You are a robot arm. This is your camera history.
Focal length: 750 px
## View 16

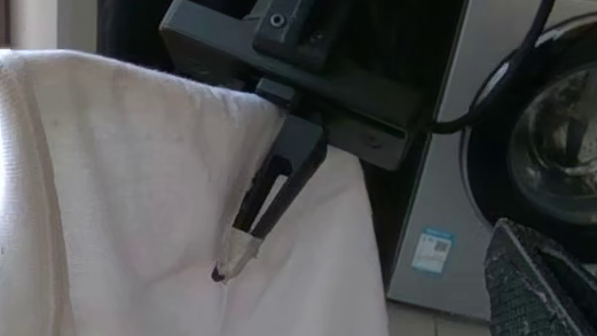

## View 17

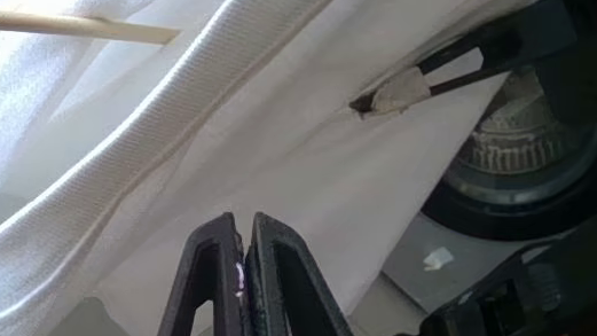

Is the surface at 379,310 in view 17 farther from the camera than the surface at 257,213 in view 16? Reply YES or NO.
YES.

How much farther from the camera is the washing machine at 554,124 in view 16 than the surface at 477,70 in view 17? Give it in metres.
1.39

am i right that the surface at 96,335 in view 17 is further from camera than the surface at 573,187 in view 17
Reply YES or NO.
NO.

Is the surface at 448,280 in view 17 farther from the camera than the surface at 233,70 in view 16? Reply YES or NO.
YES.

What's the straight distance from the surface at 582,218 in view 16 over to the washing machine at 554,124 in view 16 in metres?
0.20

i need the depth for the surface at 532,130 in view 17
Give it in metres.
1.69

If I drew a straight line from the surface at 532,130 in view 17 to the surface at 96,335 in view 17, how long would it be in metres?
1.03

